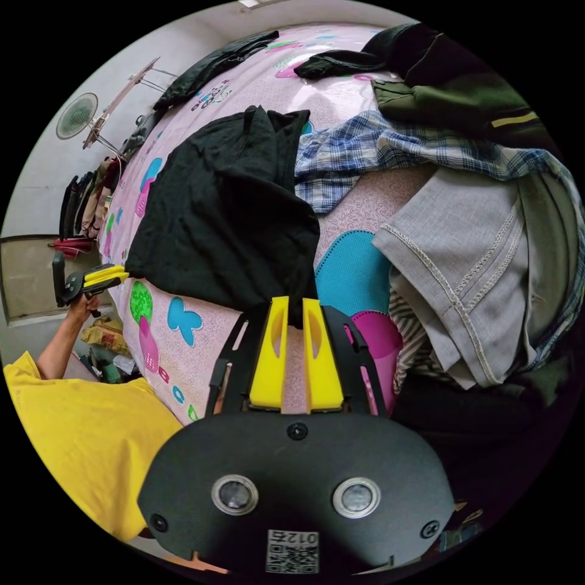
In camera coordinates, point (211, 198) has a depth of 249 mm.
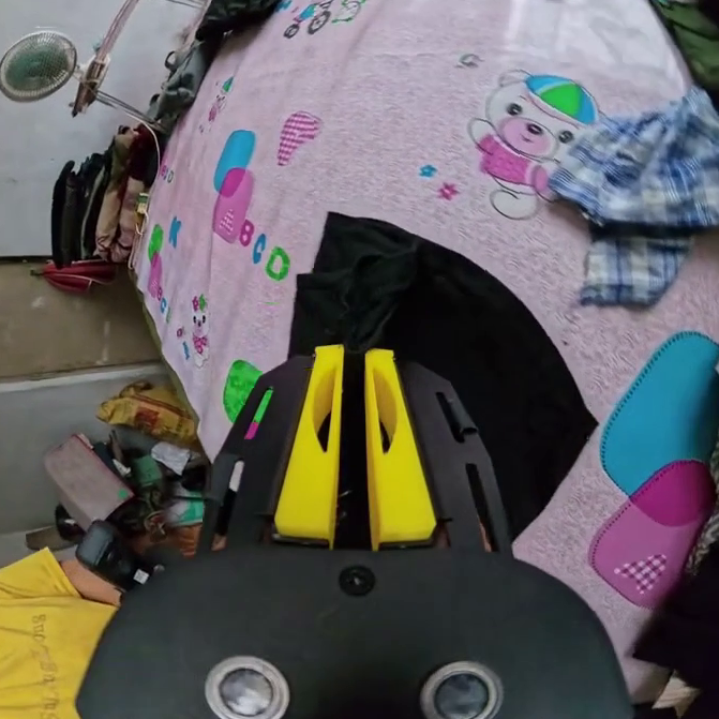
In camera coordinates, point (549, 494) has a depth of 222 mm.
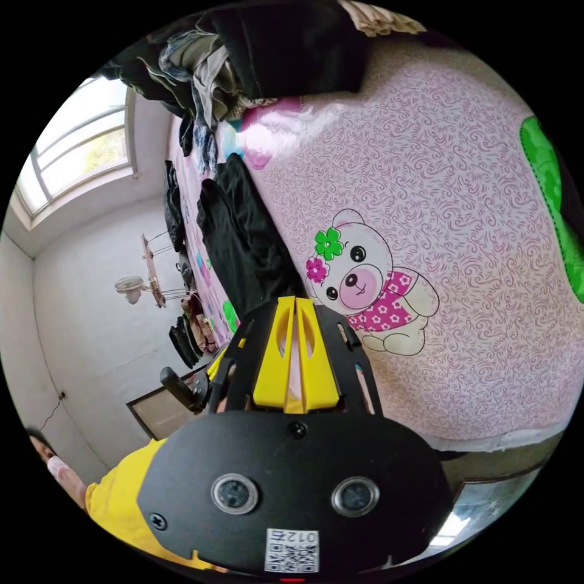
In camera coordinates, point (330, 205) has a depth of 166 mm.
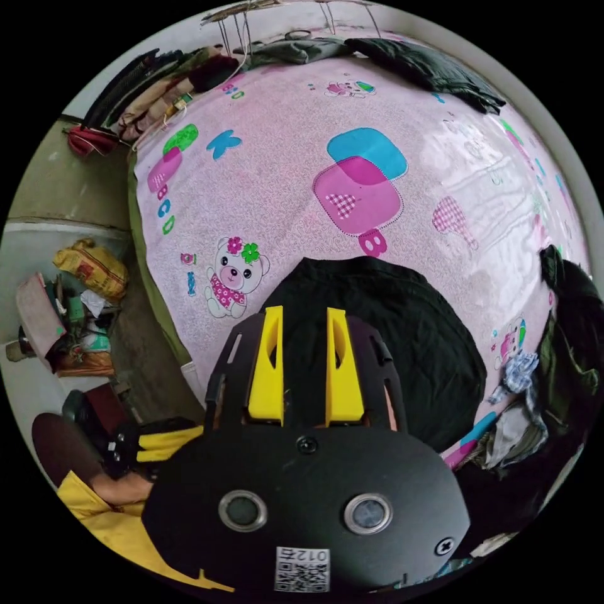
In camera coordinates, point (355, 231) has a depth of 286 mm.
